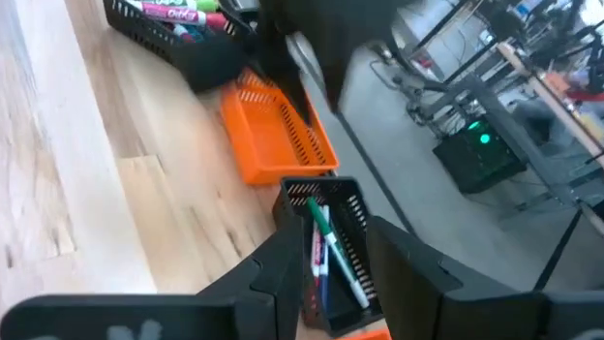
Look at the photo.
Query: How far into the scene is the point at <558, 100>, counting from the camera?
Result: 2.33 metres.
Query: is the camera less than 1 metre away from the point at <552, 226>
(yes/no)
Result: No.
Query: Is it the case that the point at <480, 145> lies farther from the camera than the point at <136, 200>? (yes/no)
Result: Yes.
